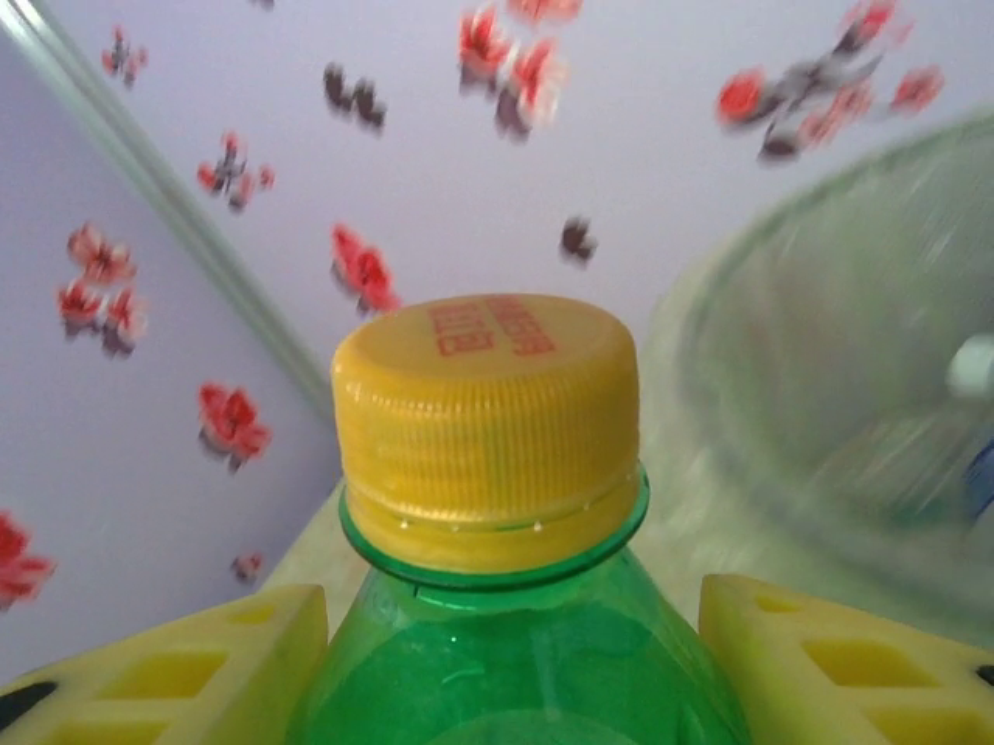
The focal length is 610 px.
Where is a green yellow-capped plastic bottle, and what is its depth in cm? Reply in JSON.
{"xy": [505, 621], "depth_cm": 6.5}
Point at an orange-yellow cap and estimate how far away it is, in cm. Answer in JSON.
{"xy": [488, 407], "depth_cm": 5.8}
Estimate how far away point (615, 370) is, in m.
0.06
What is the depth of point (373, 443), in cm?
6.2
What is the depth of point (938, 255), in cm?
29.4
